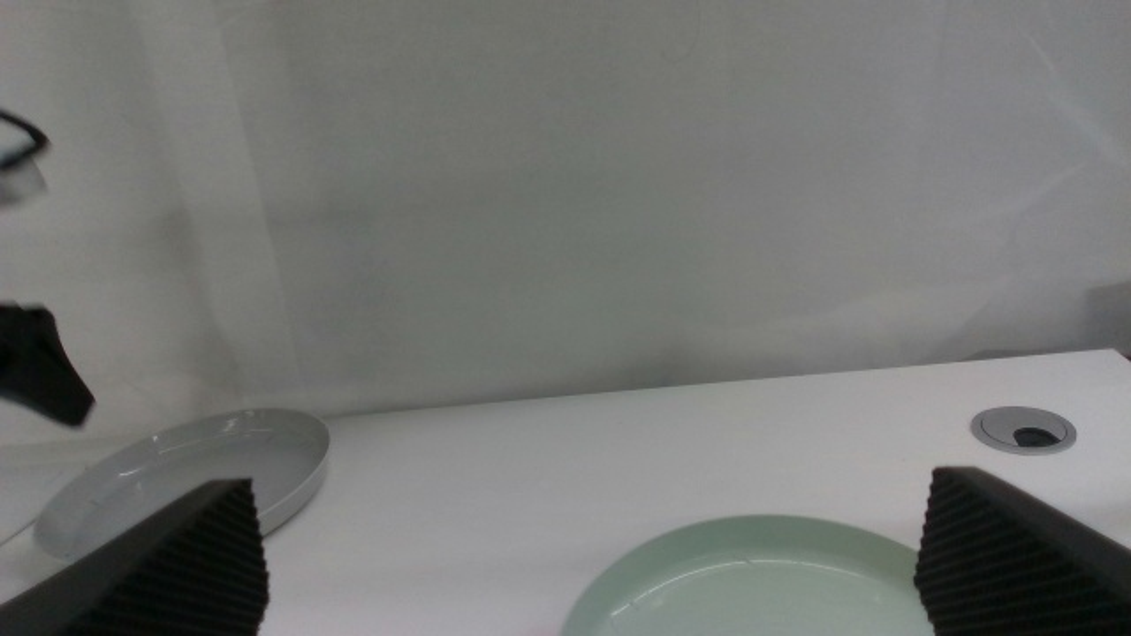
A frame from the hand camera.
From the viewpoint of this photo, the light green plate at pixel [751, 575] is 39.8 cm away.
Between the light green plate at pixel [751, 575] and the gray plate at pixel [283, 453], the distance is 36.6 cm.
